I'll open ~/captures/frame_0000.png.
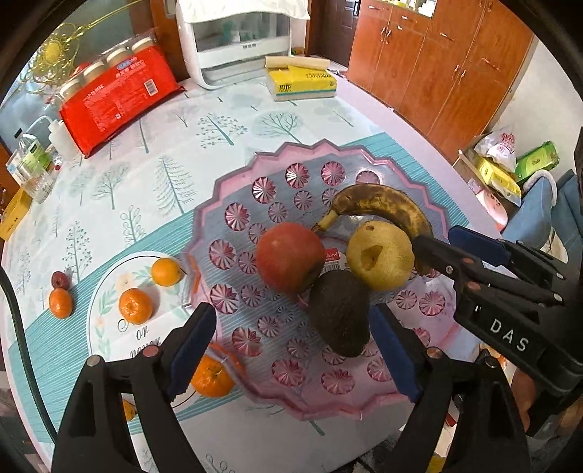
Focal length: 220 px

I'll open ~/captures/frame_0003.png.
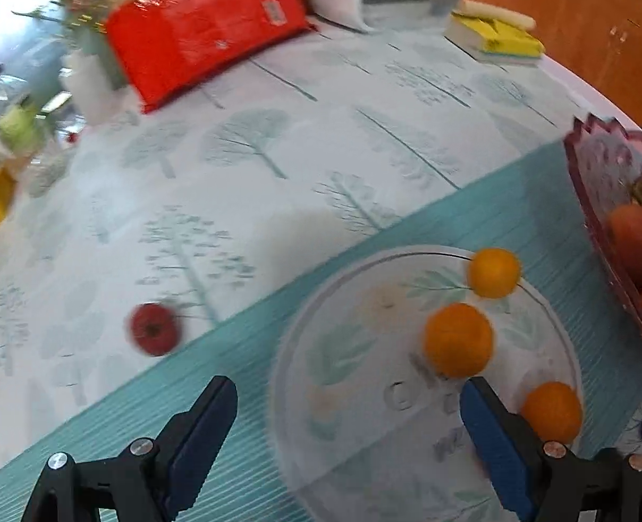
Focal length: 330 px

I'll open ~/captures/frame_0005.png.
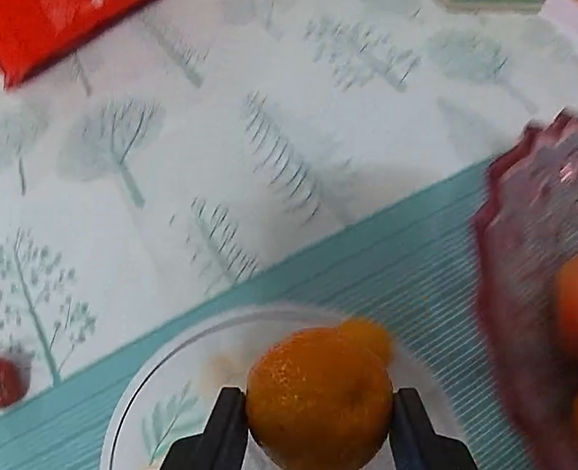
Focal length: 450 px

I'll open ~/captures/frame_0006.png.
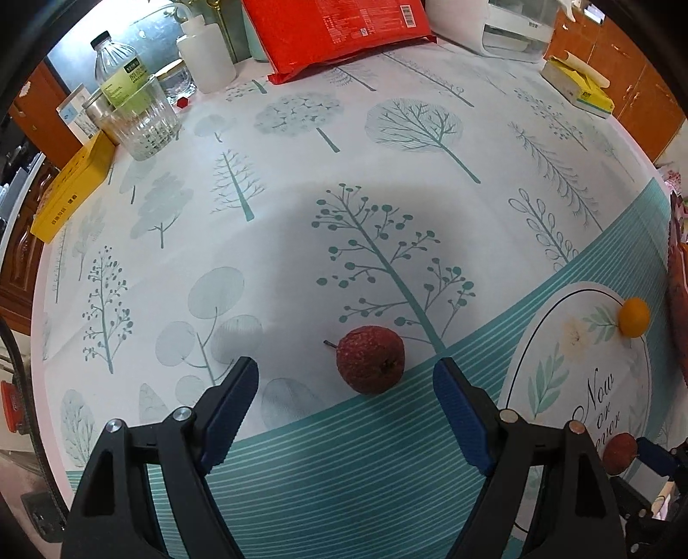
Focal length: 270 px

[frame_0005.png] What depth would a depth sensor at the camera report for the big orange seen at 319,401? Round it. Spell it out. Ten centimetres.
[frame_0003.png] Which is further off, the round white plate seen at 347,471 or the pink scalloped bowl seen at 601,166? The pink scalloped bowl.
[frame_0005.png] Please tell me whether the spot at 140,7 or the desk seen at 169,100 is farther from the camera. The spot at 140,7.
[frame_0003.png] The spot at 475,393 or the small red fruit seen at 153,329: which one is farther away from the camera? The small red fruit seen at 153,329.
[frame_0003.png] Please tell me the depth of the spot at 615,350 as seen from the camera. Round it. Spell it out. Sixteen centimetres.
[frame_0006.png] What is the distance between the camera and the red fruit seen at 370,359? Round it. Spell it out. Eleven centimetres.
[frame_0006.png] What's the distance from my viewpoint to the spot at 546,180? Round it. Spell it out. Seventeen centimetres.
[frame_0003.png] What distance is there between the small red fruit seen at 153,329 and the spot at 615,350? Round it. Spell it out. Thirty-two centimetres.
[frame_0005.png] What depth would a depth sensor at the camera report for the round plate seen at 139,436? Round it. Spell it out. Twenty-two centimetres.
